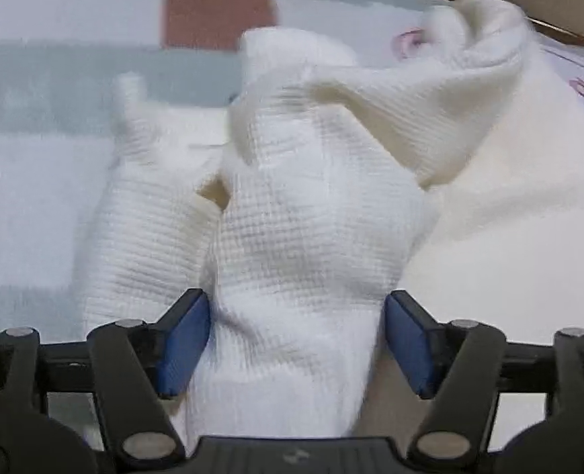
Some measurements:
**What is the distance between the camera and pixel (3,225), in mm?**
160 mm

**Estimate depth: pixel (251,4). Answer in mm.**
280 mm

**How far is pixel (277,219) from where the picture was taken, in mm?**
143 mm

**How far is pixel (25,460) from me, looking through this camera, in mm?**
54 mm

